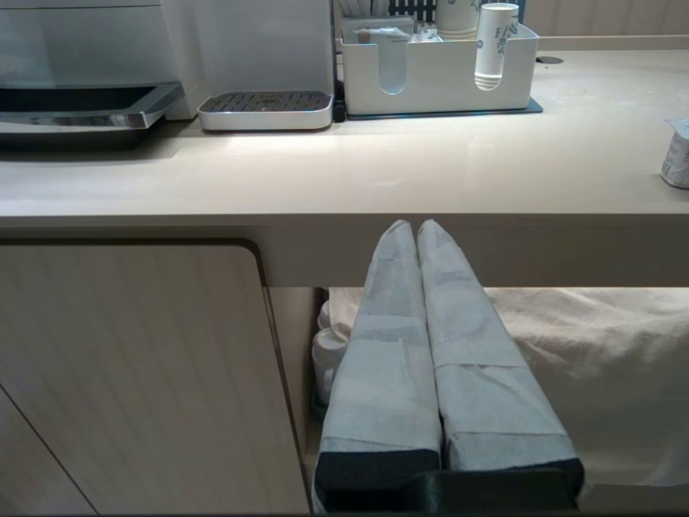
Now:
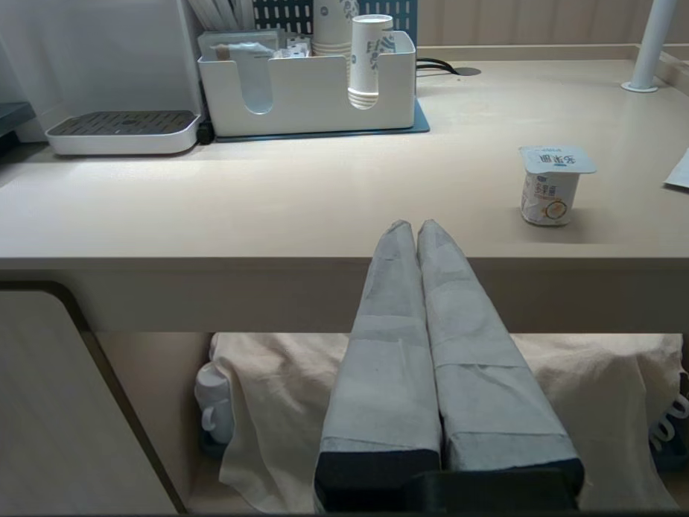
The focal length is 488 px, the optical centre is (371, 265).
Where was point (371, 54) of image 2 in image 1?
[499, 39]
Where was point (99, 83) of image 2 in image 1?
[239, 65]
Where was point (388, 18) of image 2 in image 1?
[514, 7]
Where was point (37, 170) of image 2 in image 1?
[195, 144]
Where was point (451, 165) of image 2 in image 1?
[578, 139]
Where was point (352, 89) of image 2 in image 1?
[478, 71]
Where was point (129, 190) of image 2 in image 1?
[292, 159]
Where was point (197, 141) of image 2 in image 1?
[333, 118]
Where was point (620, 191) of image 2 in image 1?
out of view
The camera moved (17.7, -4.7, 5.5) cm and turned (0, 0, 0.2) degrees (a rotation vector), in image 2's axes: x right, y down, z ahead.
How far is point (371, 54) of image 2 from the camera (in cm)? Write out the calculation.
Match in image 1: (499, 39)
Lens distortion: small
Without the rotation = (499, 39) rotated by (0, 0, -0.2) degrees = (498, 39)
Parallax in x = 498 - 371 = 127 px
Pixels from centre = 498 - 371 = 127 px
Depth = (focal length × move right - pixels from centre × move ahead) / parallax = (488 × 17.7 - 127 × 5.5) / 127 = (8637.6 - 698.5) / 127 = 7939.1 / 127 = 62.5 cm
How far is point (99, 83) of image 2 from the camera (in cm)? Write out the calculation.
Match in image 1: (239, 65)
Lens distortion: small
Without the rotation = (239, 65) rotated by (0, 0, -0.2) degrees = (238, 65)
Parallax in x = 238 - 99 = 139 px
Pixels from centre = 238 - 371 = -133 px
Depth = (focal length × move right - pixels from centre × move ahead) / parallax = (488 × 17.7 - (-133) × 5.5) / 139 = (8637.6 - (-731.5)) / 139 = 9369.1 / 139 = 67.4 cm
